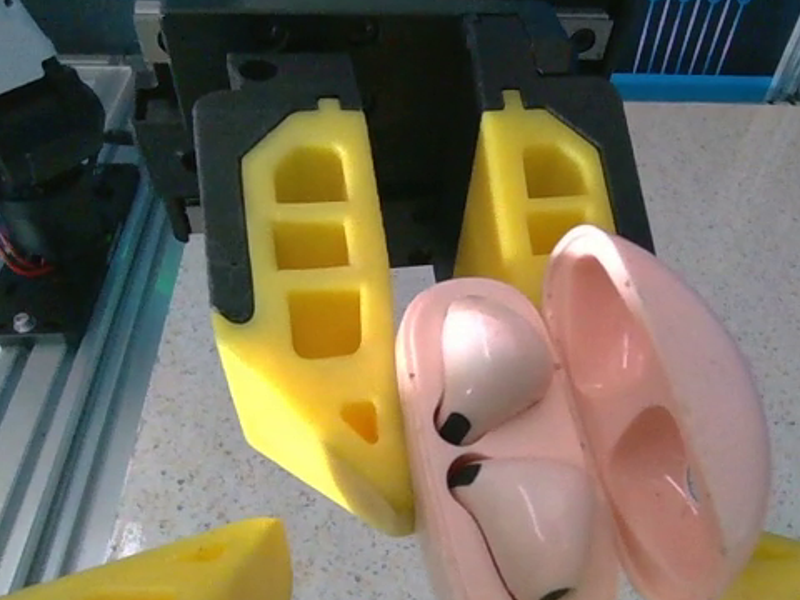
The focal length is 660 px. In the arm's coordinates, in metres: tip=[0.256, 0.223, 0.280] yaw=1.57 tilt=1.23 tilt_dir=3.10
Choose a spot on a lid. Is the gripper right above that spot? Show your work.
Lid: at (657, 372)
Going straight down, the gripper lands at: (478, 550)
Gap right in the picture: about 0.017 m
Gap up in the picture: about 0.006 m
Picture right, in the arm's axes = (cos(yaw), sin(yaw)) = (cos(1.57), sin(1.57)) = (0.001, 1.000)
Picture up, in the arm's axes = (-sin(yaw), cos(yaw)) = (-1.000, 0.001)
Move = gap right * picture right + gap up * picture up = 0.017 * (0.001, 1.000) + 0.006 * (-1.000, 0.001) = (-0.006, 0.017) m
Goal = tip + move = (0.256, 0.223) + (-0.006, 0.017) = (0.250, 0.240) m
Distance to move = sqrt((-0.006)^2 + 0.017^2) = 0.018 m
Lined up (within 0.02 m)? 0.018 < 0.02, so yes
